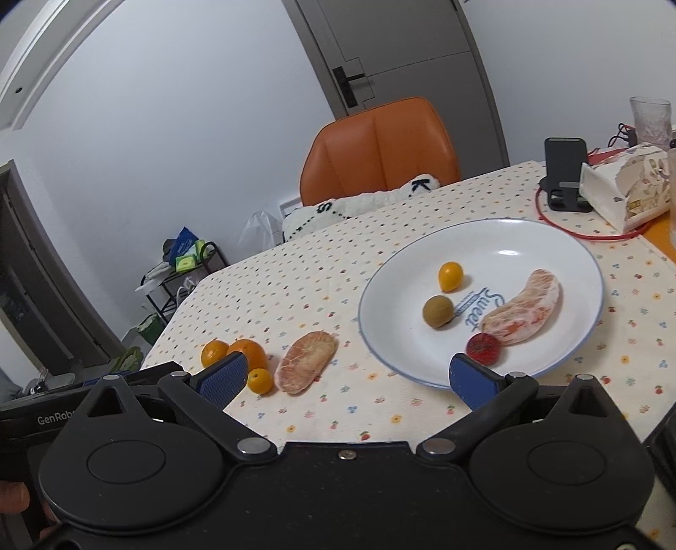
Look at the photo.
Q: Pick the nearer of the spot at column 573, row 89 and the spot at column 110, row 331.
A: Of the spot at column 573, row 89 and the spot at column 110, row 331, the camera is closer to the spot at column 573, row 89.
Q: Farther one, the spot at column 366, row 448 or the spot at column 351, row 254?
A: Of the pair the spot at column 366, row 448 and the spot at column 351, row 254, the one farther out is the spot at column 351, row 254.
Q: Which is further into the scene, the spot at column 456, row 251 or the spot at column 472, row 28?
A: In this photo, of the spot at column 456, row 251 and the spot at column 472, row 28, the more distant one is the spot at column 472, row 28.
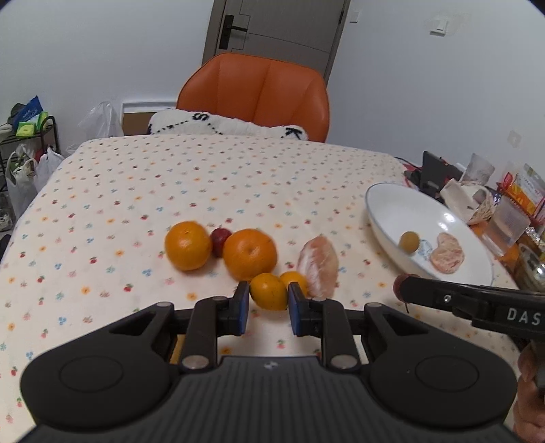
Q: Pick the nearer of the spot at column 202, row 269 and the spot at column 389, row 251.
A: Of the spot at column 202, row 269 and the spot at column 389, row 251, the camera is closer to the spot at column 202, row 269.
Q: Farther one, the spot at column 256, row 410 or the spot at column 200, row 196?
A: Of the pair the spot at column 256, row 410 and the spot at column 200, row 196, the one farther out is the spot at column 200, row 196.
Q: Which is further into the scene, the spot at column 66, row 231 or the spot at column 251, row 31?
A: In this photo, of the spot at column 66, row 231 and the spot at column 251, row 31, the more distant one is the spot at column 251, row 31.
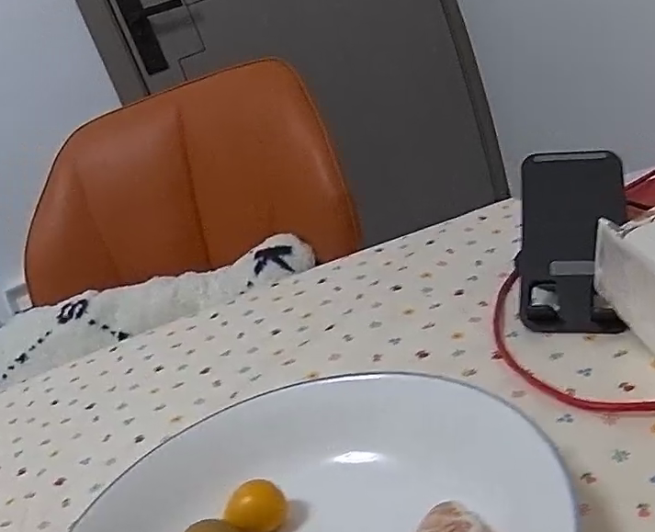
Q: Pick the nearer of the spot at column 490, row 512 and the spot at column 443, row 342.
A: Of the spot at column 490, row 512 and the spot at column 443, row 342, the camera is closer to the spot at column 490, row 512.
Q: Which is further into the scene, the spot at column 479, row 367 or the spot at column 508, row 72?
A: In this photo, of the spot at column 479, row 367 and the spot at column 508, row 72, the more distant one is the spot at column 508, row 72.
